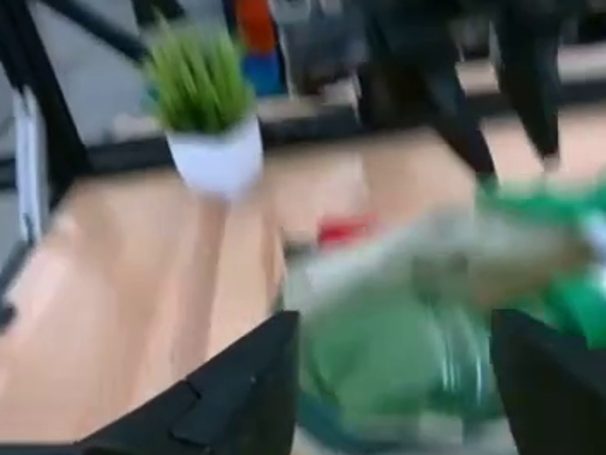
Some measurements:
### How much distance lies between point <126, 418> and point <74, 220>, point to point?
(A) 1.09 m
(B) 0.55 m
(B) 0.55 m

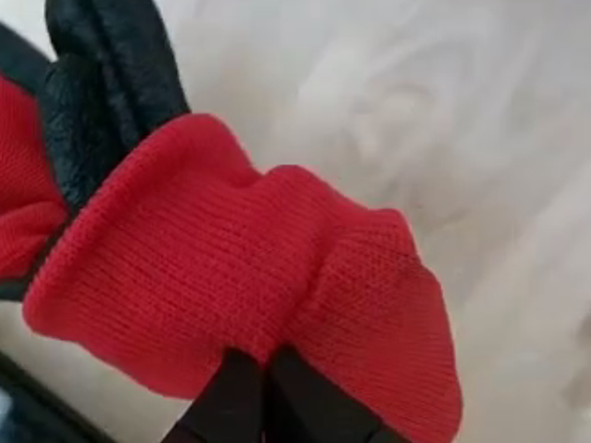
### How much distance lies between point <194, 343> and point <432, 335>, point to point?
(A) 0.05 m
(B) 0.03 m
(A) 0.05 m

